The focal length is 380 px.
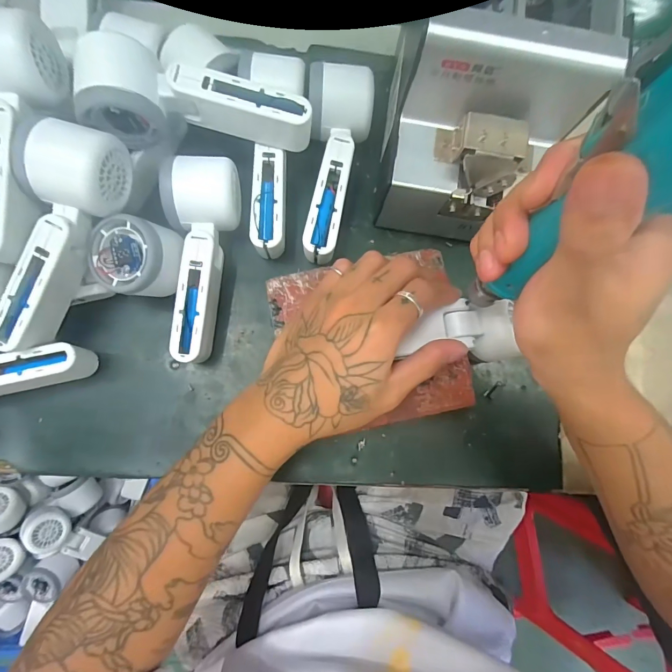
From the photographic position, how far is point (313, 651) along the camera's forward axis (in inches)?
13.07

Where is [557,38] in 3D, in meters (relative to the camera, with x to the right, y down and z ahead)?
(0.128, -0.173, 0.223)

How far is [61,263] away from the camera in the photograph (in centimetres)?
27.4

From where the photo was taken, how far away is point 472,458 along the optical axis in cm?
33.3

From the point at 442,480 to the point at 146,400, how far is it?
0.260 meters

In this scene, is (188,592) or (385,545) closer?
(188,592)

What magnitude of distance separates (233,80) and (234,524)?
308 millimetres

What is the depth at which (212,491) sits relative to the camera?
0.775 feet

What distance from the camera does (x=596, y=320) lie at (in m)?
0.173

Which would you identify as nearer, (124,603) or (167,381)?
(124,603)

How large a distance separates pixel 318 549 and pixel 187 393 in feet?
0.837

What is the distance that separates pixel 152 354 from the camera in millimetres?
324

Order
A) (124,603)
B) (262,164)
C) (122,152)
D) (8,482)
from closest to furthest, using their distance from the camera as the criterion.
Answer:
(124,603)
(122,152)
(262,164)
(8,482)

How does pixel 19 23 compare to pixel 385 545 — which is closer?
pixel 19 23

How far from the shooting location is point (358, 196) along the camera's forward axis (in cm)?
36.2

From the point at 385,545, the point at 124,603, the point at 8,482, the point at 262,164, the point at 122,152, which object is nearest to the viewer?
the point at 124,603

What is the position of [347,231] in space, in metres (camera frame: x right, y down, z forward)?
(0.010, -0.097, 0.355)

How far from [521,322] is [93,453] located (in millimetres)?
334

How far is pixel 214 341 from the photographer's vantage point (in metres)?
0.330

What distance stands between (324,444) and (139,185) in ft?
0.867

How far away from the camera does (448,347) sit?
0.879 ft

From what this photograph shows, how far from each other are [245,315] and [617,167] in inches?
10.89

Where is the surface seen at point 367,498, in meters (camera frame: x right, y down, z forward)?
(0.042, 0.214, 0.506)
